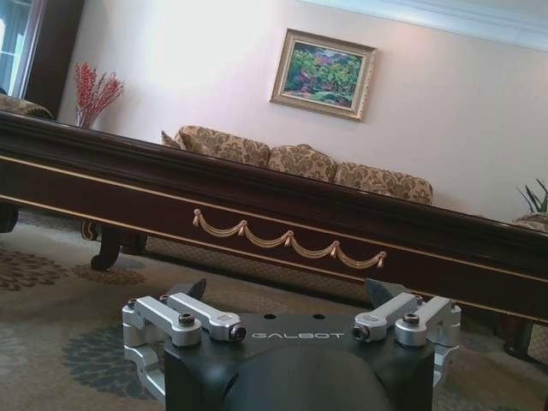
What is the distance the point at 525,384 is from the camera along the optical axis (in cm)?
124.3

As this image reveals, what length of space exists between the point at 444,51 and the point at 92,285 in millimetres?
3183

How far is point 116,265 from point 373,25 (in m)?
2.801

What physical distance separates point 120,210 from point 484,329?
2258 millimetres

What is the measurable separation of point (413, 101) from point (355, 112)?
50.7 centimetres

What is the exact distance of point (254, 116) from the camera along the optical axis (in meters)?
2.900

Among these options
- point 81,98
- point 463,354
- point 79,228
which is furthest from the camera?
point 81,98

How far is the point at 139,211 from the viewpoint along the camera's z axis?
0.787m

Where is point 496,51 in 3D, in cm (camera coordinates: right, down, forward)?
(195.9, -135.0, 287.4)

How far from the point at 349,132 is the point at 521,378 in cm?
207.3

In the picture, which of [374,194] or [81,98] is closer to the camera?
[374,194]

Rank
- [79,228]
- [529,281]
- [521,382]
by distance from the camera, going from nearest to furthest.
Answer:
[529,281]
[521,382]
[79,228]

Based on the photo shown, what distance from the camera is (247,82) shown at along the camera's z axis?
9.535 ft

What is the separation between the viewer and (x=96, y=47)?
2.932 m

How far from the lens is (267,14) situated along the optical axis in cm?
291.8

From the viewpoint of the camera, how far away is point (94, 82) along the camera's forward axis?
2.804 m

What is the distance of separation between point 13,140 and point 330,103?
249.4cm

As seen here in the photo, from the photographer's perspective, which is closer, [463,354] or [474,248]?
[474,248]

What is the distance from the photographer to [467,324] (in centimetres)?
208.1

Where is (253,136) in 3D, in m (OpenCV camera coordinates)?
(-0.144, -0.613, 2.895)

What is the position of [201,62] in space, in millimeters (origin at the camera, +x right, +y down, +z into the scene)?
(-594, -1272, 2917)

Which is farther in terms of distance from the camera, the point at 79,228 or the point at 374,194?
the point at 79,228

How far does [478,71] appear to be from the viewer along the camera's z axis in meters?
2.872
